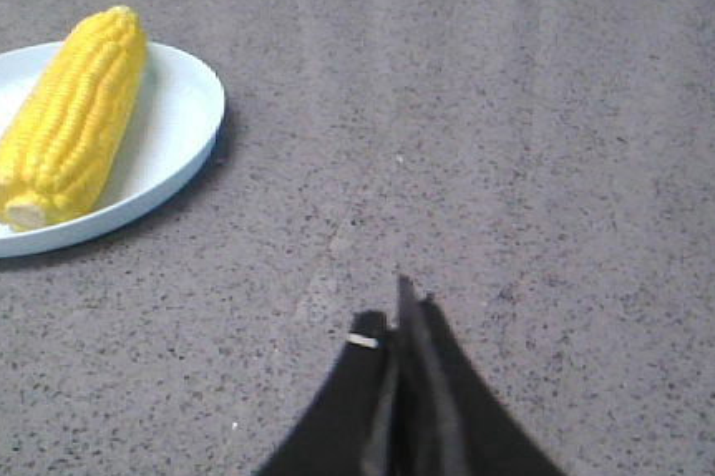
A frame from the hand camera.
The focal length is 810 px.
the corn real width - 5.4 cm.
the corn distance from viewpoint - 36.3 cm.
